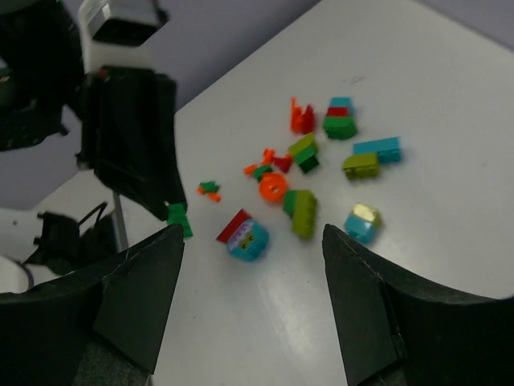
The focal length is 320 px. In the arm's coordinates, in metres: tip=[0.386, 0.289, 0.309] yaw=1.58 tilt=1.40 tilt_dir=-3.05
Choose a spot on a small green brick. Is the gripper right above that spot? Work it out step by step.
Small green brick: pixel (290, 199)
Spot straight below the gripper: (363, 313)
Offset right in the picture ≈ -0.078 m
Offset up in the picture ≈ 0.158 m
Picture right, in the arm's axes = (cos(yaw), sin(yaw)) = (cos(1.58), sin(1.58)) = (-0.009, 1.000)
Picture up, in the arm's axes = (-sin(yaw), cos(yaw)) = (-1.000, -0.009)
Move = offset right × picture right + offset up × picture up = -0.078 × (-0.009, 1.000) + 0.158 × (-1.000, -0.009) = (-0.157, -0.079) m
New position = tip + move = (0.386, 0.289) + (-0.157, -0.079) = (0.229, 0.210) m
Length of the move = √((-0.157)² + (-0.079)²) = 0.176 m
Lined up (within 0.02 m)? 0.176 ≥ 0.02, so no
